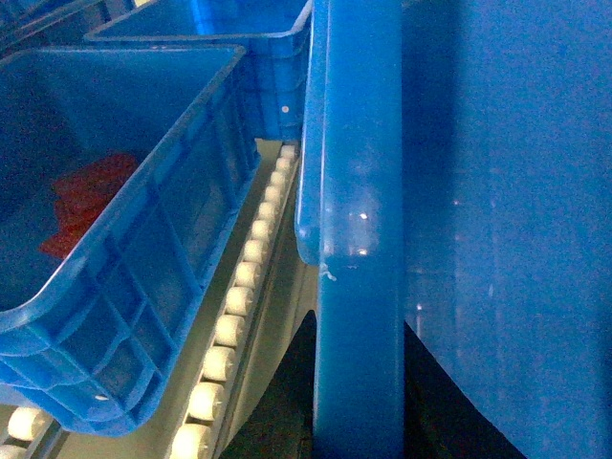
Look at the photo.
> Taking depth into account, what's the distance between pixel x=502, y=414 and the blue crate @ x=105, y=239? I need it in cm. Answer in a sentence.
That's roughly 25.6 cm.
> How far is pixel x=217, y=78 located from the shelf rollers @ x=234, y=316? I need it in cm. Tell me briefly.
Close to 25.5 cm.
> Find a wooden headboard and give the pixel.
I can't see the wooden headboard here.
> What is the distance between the camera and pixel x=274, y=207? I need it in cm. Answer in a sentence.
Its depth is about 50.3 cm.
